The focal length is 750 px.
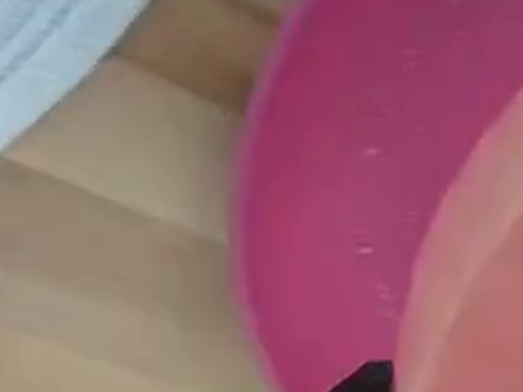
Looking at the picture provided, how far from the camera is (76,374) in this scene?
212mm

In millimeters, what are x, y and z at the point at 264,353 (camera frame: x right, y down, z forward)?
(1, 42, 204)

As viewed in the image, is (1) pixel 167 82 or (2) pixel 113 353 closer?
(1) pixel 167 82

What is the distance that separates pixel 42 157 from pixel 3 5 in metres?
0.03

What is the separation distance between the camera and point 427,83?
17.2 centimetres

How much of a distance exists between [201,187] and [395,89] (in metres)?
0.05

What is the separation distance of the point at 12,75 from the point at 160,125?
30 millimetres

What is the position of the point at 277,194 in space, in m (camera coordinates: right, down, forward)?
(0.004, 0.000, 0.183)

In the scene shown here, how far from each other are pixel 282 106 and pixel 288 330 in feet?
0.20

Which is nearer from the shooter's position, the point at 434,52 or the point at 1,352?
the point at 434,52

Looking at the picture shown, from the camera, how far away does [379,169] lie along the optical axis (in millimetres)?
180

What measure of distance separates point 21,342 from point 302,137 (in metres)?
0.09

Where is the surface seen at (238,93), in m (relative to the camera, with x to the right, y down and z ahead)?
(-0.004, -0.022, 0.176)

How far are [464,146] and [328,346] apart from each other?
2.61 inches

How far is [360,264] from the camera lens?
0.19 metres

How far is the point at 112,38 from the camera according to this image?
0.17 meters

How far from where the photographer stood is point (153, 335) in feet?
0.68

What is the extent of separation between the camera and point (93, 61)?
173mm

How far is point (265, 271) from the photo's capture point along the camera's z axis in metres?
0.19

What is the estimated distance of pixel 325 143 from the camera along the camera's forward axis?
17.8 cm
